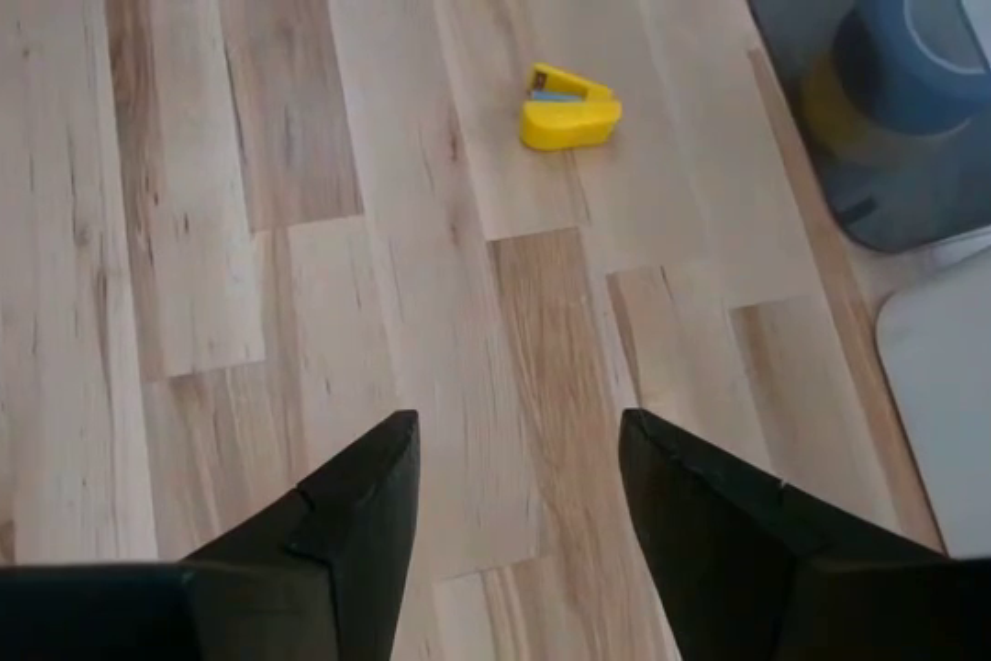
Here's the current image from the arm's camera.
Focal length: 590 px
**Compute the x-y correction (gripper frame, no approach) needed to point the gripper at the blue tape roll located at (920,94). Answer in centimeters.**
right: 14.8 cm; up: 6.1 cm

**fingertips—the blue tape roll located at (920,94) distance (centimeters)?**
roughly 20.6 cm

